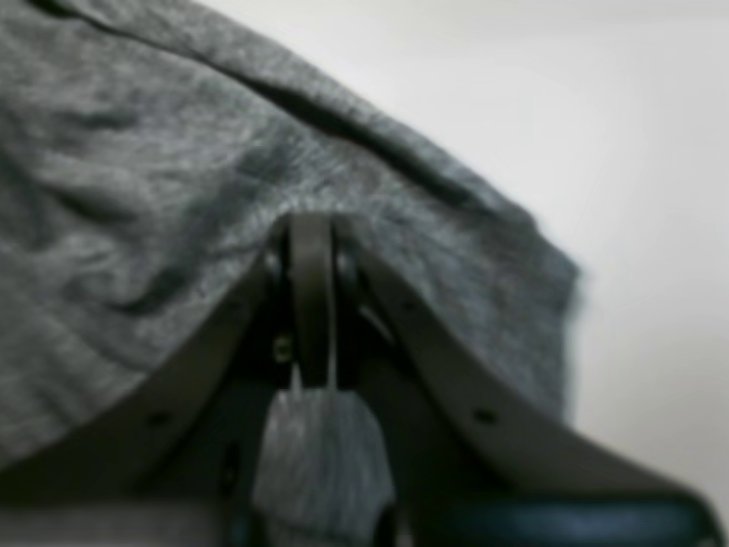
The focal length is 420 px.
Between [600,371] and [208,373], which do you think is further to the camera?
[600,371]

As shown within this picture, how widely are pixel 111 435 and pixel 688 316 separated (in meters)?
0.18

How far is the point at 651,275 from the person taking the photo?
16.0 cm

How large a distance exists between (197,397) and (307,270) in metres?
0.04

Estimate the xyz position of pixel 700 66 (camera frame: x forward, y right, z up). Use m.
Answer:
(0.181, 0.136, 0.084)

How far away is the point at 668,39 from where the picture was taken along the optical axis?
7.16 inches

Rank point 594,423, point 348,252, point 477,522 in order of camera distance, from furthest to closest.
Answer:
point 594,423
point 348,252
point 477,522

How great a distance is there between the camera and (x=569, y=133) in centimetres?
16.9

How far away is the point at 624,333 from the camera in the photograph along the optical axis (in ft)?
0.51

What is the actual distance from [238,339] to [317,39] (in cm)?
14.2

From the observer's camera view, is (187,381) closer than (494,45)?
Yes

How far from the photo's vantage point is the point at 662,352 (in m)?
0.16

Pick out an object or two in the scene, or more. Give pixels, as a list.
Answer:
- t-shirt [67, 229]

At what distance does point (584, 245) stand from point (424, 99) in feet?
0.27

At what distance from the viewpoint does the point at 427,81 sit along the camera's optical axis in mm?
167

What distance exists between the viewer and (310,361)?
0.323ft

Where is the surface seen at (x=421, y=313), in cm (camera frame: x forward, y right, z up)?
(8.1, 1.1, -0.8)

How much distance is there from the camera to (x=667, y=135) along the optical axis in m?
0.17
